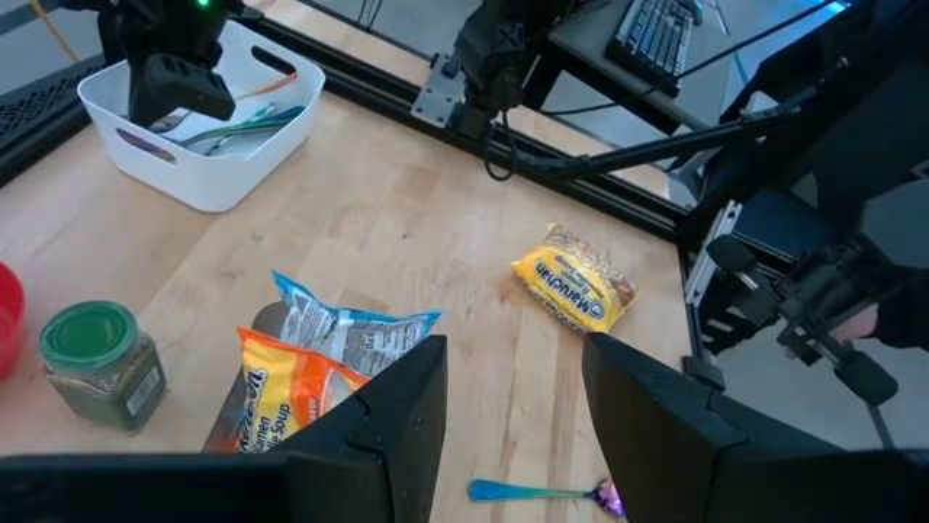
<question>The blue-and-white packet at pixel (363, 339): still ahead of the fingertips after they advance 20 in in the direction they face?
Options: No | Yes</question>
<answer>No</answer>
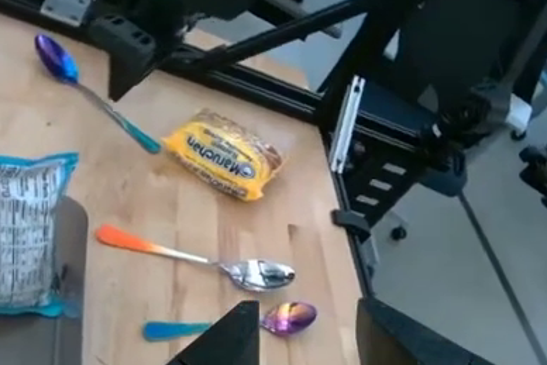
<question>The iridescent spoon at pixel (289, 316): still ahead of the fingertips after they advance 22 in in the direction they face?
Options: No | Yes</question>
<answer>No</answer>
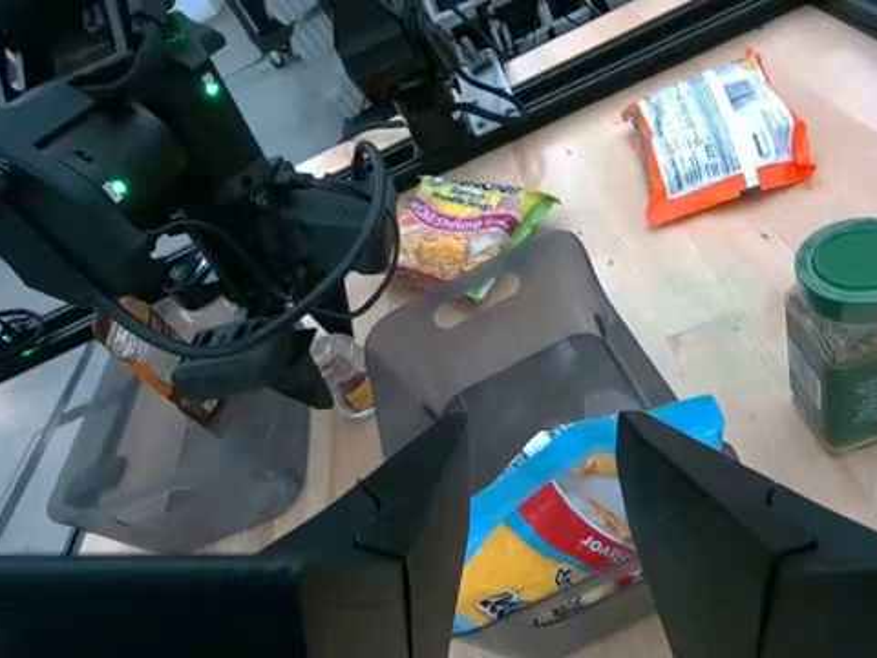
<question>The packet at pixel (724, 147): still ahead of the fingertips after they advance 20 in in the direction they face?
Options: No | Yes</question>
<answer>No</answer>
